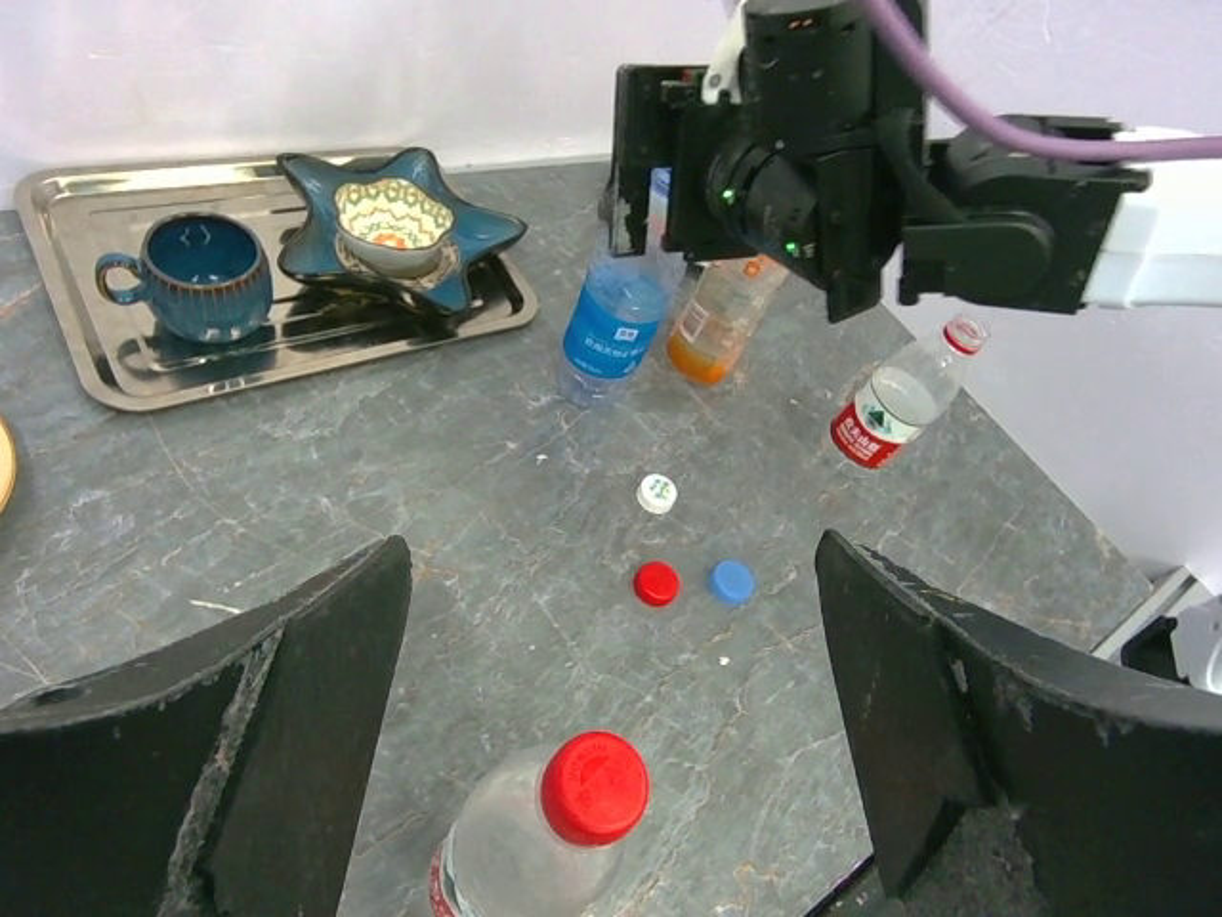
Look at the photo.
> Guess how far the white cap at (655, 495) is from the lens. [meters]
0.582 m.
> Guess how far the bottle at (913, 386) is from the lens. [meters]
0.592 m.
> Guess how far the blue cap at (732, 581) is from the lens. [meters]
0.554 m.
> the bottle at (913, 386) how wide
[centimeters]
6.0 cm.
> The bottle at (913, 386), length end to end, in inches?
5.9 in.
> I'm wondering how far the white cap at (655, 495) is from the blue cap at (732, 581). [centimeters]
8.8 cm.
